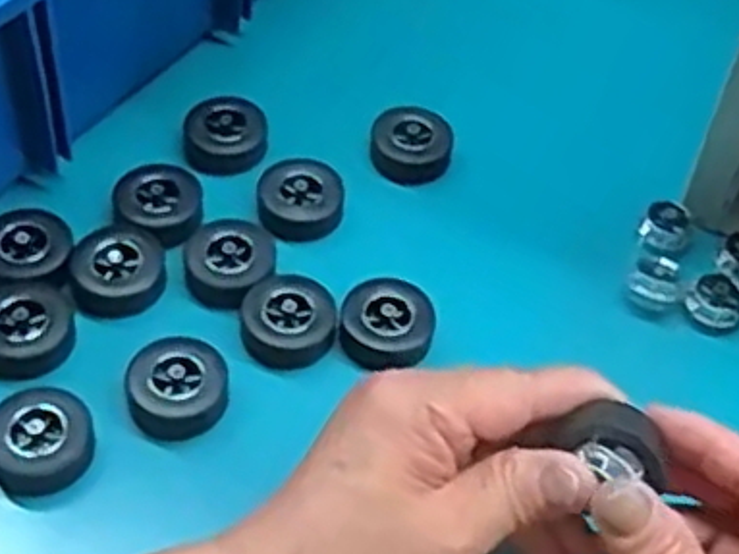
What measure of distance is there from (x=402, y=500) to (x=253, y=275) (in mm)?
160

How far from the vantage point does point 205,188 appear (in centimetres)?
49.4

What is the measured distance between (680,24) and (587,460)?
1.149 feet

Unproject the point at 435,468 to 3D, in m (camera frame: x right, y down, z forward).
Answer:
(0.020, 0.058, 0.344)

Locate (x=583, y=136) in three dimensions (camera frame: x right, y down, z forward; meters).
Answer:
(0.110, -0.073, 0.571)

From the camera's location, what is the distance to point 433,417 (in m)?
0.34

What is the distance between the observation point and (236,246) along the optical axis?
1.541 feet

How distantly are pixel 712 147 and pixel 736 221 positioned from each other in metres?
0.04

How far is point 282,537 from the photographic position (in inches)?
13.38

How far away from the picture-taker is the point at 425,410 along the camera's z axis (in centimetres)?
34.2

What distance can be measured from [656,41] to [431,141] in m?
0.17

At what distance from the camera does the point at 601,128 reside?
57.3 cm

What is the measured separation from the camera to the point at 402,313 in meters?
0.46

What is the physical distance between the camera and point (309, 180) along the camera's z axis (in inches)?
19.53

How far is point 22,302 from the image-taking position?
440mm

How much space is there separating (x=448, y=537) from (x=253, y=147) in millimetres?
241

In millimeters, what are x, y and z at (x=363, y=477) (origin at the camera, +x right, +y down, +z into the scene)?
(-1, 59, 336)
